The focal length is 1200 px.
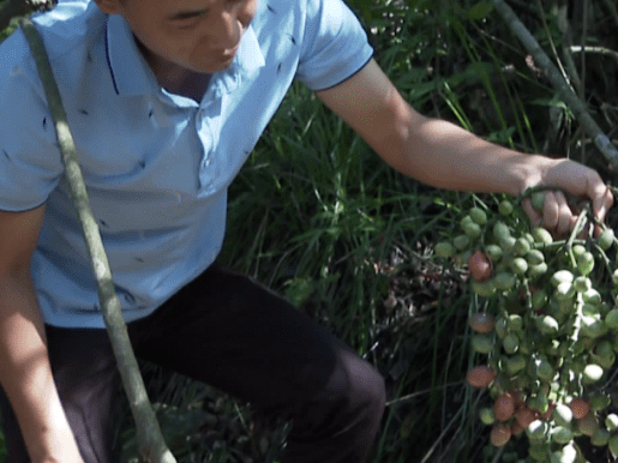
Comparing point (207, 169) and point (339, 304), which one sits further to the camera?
point (339, 304)

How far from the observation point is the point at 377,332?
2.69 m

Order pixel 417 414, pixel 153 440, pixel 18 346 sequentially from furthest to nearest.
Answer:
pixel 417 414
pixel 18 346
pixel 153 440

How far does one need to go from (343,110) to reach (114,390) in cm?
64

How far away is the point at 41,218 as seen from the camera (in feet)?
6.17

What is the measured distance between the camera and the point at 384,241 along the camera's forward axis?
8.63ft

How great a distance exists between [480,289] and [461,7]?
123 cm

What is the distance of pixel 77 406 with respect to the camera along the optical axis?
6.62ft

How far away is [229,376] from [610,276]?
74 cm

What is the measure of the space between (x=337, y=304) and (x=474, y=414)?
1.40 feet

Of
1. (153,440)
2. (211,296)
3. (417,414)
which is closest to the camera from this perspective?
(153,440)

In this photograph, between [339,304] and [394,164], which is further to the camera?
[339,304]

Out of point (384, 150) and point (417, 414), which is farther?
point (417, 414)

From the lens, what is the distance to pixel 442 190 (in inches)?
106

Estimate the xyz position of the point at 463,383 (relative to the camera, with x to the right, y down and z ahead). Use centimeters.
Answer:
(32, 32, 251)

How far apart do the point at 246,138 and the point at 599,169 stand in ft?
2.97

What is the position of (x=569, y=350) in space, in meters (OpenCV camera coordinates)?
(0.36, 0.16, 1.63)

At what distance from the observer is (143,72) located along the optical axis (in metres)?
1.90

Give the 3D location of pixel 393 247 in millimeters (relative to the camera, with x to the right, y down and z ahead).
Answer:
(189, 37, 2695)

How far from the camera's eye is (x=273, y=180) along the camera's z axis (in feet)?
9.31

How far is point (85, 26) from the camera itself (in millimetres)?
1953

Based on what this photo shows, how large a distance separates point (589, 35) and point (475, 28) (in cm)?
29

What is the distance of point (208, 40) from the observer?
168 centimetres
